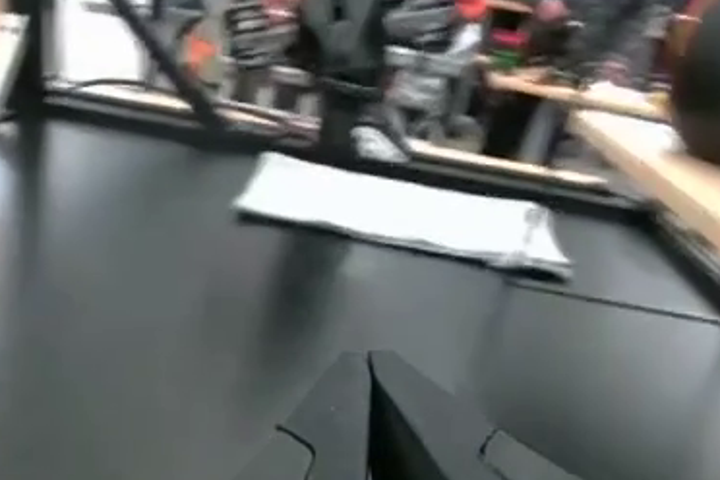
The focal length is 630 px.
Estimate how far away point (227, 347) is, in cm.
38.3
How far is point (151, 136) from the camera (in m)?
0.73
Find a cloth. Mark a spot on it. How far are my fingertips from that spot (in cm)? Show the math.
Where the fingertips would meet: at (362, 374), depth ≈ 10.9 cm
Cloth: at (486, 229), depth ≈ 60.3 cm
Ahead = object depth - fingertip depth = 60.3 - 10.9 = 49.4 cm
Right of the fingertips ≈ 16.8 cm
Down from the fingertips ≈ -5.6 cm
Distance = √(ahead² + right² + down²) = √(49.4² + 16.8² + (-5.6)²) = 52.5 cm
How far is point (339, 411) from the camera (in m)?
0.08
